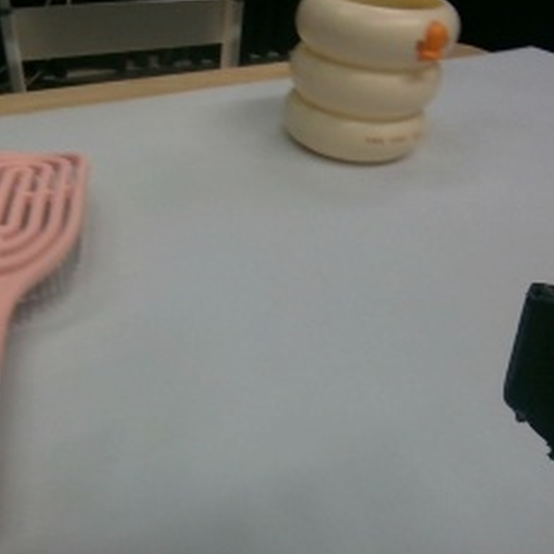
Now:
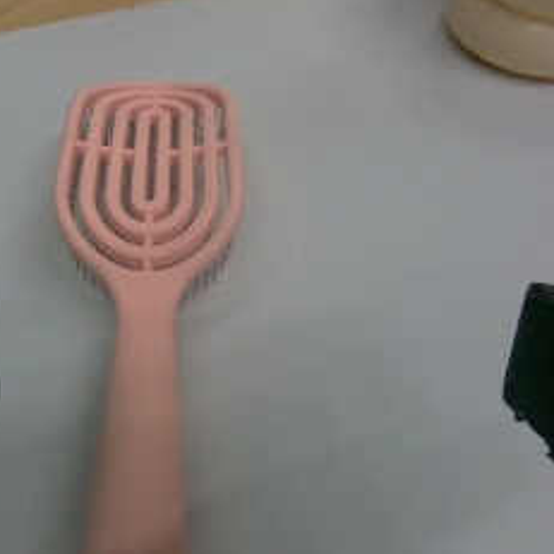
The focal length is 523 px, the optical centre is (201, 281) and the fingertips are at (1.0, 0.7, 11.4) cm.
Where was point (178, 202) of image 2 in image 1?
[27, 227]
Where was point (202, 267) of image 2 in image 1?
[42, 273]
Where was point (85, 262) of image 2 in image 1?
out of view
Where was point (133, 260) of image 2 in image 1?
out of view
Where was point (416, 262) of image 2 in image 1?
[245, 285]
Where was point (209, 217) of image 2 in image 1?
[51, 235]
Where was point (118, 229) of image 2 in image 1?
out of view
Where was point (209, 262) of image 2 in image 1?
[49, 269]
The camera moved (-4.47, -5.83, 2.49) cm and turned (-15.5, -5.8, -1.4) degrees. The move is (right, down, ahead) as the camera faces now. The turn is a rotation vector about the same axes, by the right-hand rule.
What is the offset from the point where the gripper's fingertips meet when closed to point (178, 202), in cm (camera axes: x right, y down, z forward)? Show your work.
Match in image 1: (27, 227)
Lens distortion: small
Without the rotation = (27, 227) rotated by (15.5, 5.8, 1.4) degrees = (78, 76)
Parallax in y = 76 - 202 = -126 px
Pixels from centre = 76 - 281 = -205 px
Depth = (focal length × move down - pixels from centre × move ahead) / parallax = (523 × (-5.83) - (-205) × 2.49) / (-126) = (-3049.09 - (-510.45)) / (-126) = -2538.64 / (-126) = 20.1 cm
Right of the camera = (x - centre x) × depth / focal length = (178 - 201) × 20.1 / 523 = -0.9 cm
Down from the camera = (y - centre y) × depth / focal length = (202 - 281) × 20.1 / 523 = -3.0 cm
Offset = (right, down, depth) - fingertips = (-0.9, -3.0, 20.1) - (1.0, 0.7, 11.4) = (-1.9, -3.7, 8.7) cm
Between the fingers? no
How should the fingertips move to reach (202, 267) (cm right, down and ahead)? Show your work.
Match in image 1: (42, 273)
Lens distortion: small
Without the rotation = (42, 273) rotated by (15.5, 5.8, 1.4) degrees = (95, 126)
Parallax in y = 126 - 267 = -141 px
Pixels from centre = 126 - 281 = -155 px
Depth = (focal length × move down - pixels from centre × move ahead) / parallax = (523 × (-5.83) - (-155) × 2.49) / (-141) = (-3049.09 - (-385.95)) / (-141) = -2663.14 / (-141) = 18.9 cm
Right of the camera = (x - centre x) × depth / focal length = (202 - 201) × 18.9 / 523 = 0.0 cm
Down from the camera = (y - centre y) × depth / focal length = (267 - 281) × 18.9 / 523 = -0.5 cm
Offset = (right, down, depth) - fingertips = (0.0, -0.5, 18.9) - (1.0, 0.7, 11.4) = (-1.0, -1.2, 7.5) cm
Between the fingers? no
